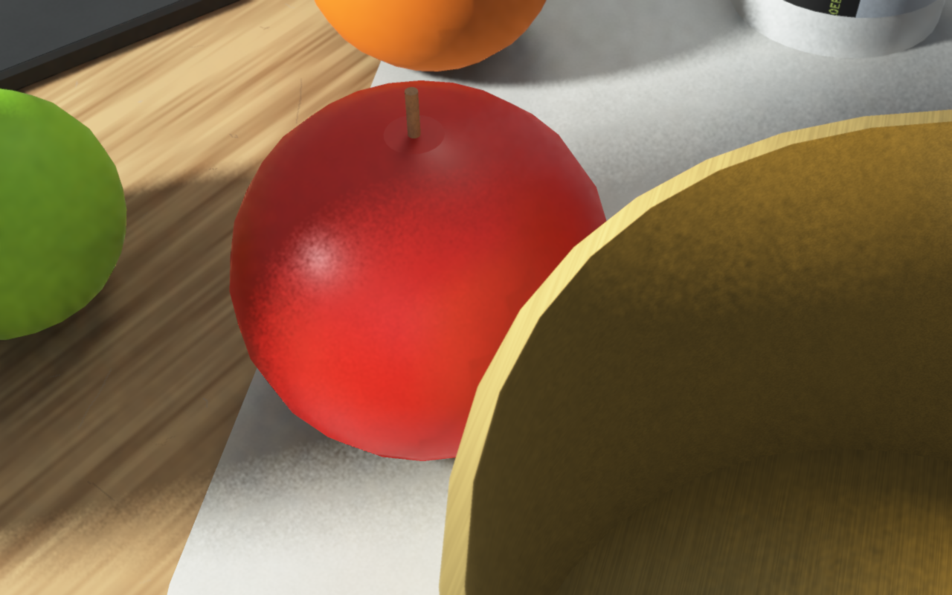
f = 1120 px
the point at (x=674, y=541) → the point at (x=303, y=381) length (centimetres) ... 8.5
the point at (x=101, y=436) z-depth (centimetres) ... 26.1
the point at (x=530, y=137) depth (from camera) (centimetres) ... 22.2
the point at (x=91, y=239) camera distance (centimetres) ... 25.9
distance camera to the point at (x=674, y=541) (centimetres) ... 23.6
